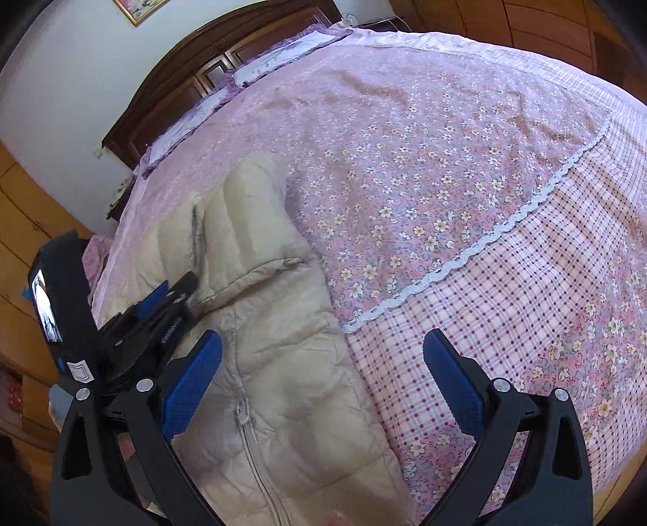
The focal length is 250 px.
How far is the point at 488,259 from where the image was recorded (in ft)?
0.472

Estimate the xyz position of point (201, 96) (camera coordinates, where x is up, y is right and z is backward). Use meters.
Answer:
(1.174, -0.845, -1.300)

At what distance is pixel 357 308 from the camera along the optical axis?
174 mm

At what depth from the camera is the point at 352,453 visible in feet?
0.338

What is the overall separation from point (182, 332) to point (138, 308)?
0.089 metres

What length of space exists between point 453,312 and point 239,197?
209mm

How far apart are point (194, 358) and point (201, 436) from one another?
0.433 ft

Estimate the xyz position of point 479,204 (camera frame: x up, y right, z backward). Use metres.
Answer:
(0.048, 0.126, -0.167)

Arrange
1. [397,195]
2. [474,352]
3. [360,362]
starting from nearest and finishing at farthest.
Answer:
[474,352], [360,362], [397,195]

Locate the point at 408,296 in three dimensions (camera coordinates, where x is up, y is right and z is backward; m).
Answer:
(-0.021, 0.057, -0.159)

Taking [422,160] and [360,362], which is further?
[422,160]

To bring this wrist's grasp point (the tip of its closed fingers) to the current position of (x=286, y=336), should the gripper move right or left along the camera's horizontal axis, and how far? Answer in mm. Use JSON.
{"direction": "left", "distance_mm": 26}

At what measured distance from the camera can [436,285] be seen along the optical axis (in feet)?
0.505

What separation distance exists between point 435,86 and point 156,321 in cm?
46.5

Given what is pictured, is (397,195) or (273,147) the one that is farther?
(273,147)

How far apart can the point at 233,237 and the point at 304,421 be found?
0.163 metres

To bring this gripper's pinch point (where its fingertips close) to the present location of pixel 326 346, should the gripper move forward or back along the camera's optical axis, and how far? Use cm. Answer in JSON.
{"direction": "forward", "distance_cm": 2.4}

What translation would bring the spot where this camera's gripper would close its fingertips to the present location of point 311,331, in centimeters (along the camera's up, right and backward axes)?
(-0.8, -0.8, -3.1)

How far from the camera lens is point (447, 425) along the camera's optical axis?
104 mm

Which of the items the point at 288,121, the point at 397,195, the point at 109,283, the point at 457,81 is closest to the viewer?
the point at 397,195

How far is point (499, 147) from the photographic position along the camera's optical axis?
0.187 m

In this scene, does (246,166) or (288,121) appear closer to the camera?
(246,166)

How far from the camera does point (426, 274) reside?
161 millimetres

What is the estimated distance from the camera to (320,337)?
15.7 cm

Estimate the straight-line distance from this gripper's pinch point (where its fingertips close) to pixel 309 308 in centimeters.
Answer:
4.4

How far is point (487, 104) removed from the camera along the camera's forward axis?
229 mm

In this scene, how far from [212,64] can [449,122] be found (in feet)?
5.865
